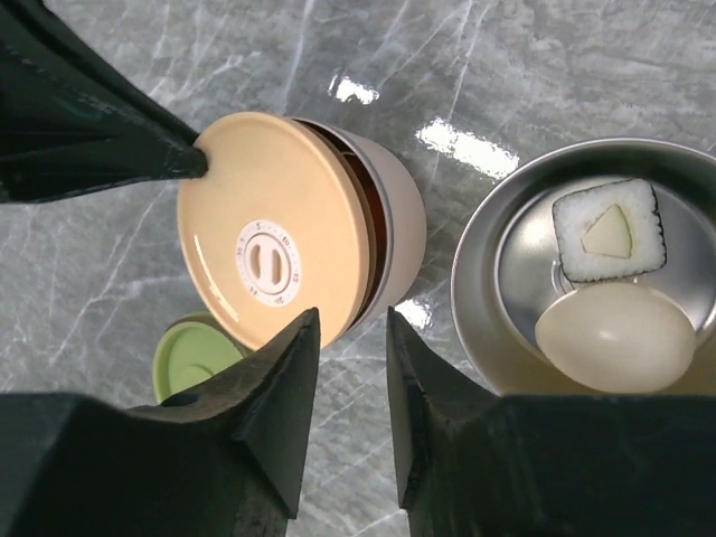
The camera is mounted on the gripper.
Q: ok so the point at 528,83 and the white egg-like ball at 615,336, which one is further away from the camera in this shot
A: point at 528,83
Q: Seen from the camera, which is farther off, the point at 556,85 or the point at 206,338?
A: point at 206,338
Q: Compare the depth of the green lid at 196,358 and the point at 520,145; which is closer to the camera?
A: point at 520,145
